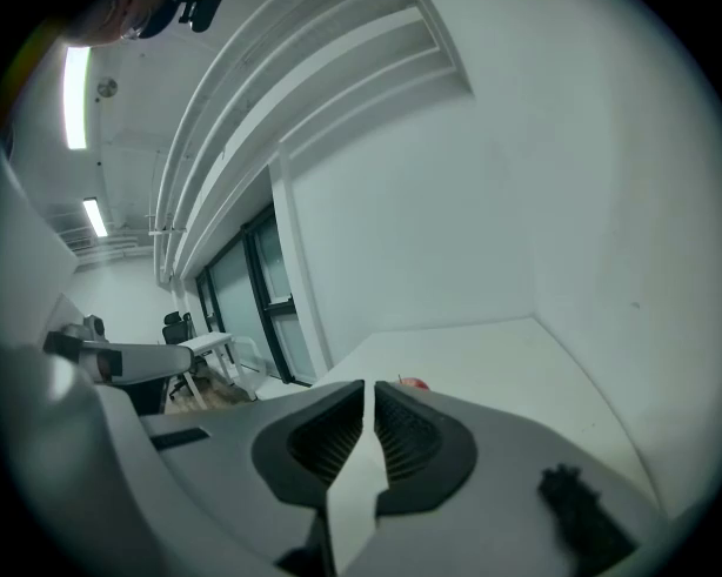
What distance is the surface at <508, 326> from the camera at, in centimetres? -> ~44.0 cm
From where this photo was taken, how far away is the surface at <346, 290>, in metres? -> ~0.795 m
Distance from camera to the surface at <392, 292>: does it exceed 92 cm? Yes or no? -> No
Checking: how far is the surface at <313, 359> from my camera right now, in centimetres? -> ~94.7 cm
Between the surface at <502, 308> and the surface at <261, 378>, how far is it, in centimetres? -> ~255.2 cm
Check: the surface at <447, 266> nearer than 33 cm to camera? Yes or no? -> No
